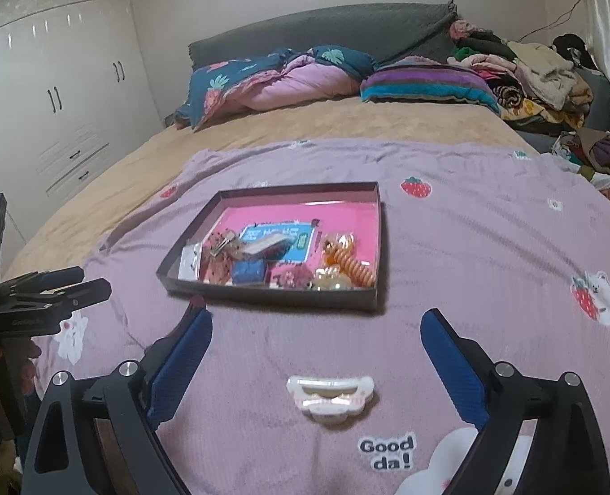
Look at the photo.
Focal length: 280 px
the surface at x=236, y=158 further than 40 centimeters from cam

yes

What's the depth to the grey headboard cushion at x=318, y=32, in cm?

155.7 centimeters

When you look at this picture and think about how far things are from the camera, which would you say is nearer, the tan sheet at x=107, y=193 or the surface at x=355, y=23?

the tan sheet at x=107, y=193

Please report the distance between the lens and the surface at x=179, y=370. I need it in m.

0.082 meters

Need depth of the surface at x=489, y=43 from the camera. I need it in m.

1.058 meters

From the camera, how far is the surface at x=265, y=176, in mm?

597 millimeters

